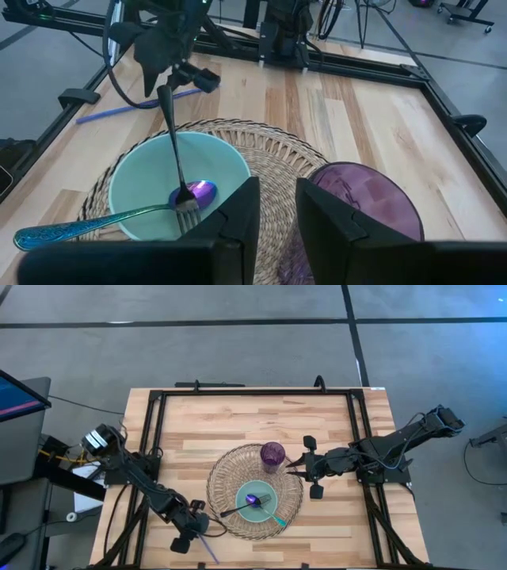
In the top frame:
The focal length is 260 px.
Which direction and how far sideways to align the fingertips with the purple spoon @ (198, 191)? -> left 8.0 cm
How far must the jaws travel forward to reach the level of the pale green bowl @ (159, 186)? -> approx. 18.4 cm
Is the target, the pale green bowl @ (159, 186), left or right of where the fingers are? -> left
How far must the end effector move forward until its tips are level with the teal utensil @ (75, 226)? -> approx. 7.4 cm
